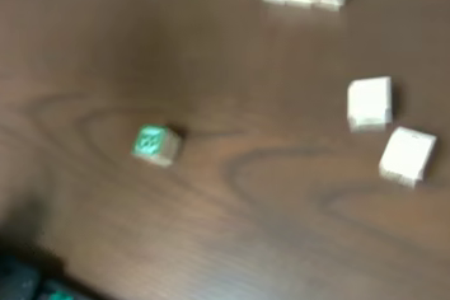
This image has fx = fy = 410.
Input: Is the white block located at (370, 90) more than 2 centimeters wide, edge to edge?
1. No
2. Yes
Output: 2. Yes
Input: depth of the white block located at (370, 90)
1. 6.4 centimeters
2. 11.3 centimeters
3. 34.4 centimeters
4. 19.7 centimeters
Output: 3. 34.4 centimeters
